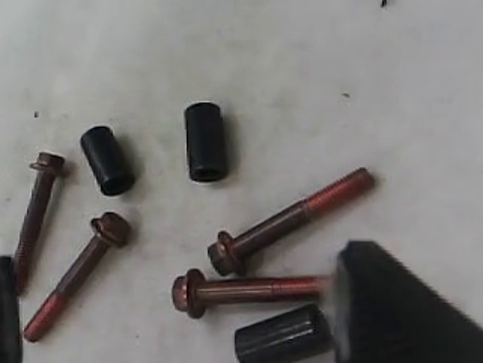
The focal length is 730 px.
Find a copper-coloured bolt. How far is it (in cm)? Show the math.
Pixel: (194, 294)
Edge pixels: (172, 293), (322, 293)
Span in pixels = 322 - 172 = 150 px
Actual span ≈ 6.3 cm
Depth = focal length × actual span / span in pixels = 730 × 6.3 / 150 = 30.7 cm
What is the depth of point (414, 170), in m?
0.29
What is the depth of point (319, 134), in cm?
31.5
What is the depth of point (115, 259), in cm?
34.8
